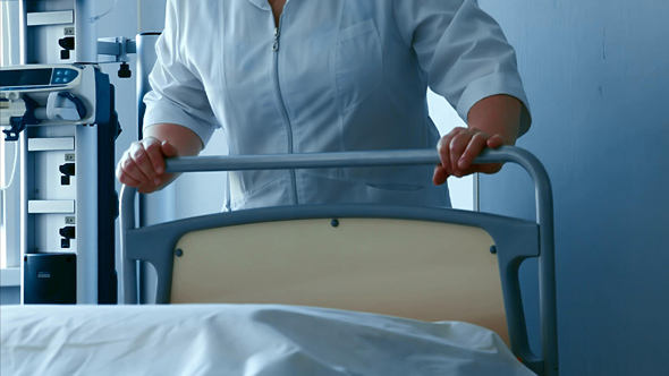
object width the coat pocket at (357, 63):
0.3 ft
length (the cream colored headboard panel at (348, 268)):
1.9 ft
